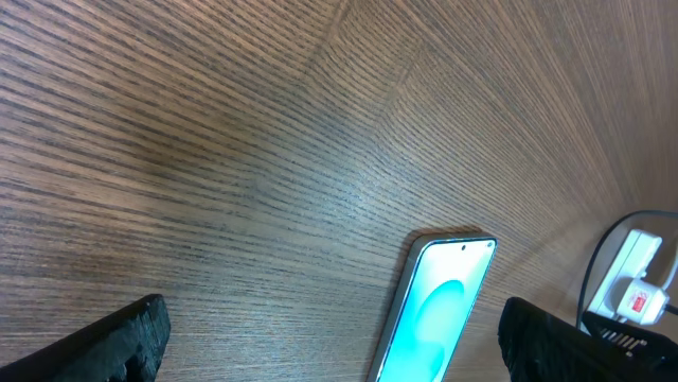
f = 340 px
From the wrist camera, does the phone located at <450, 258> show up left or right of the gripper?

Right, I think.

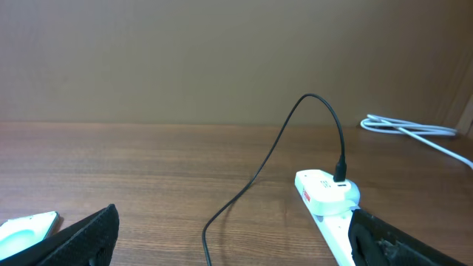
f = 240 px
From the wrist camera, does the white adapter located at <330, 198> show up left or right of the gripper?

Right, I think.

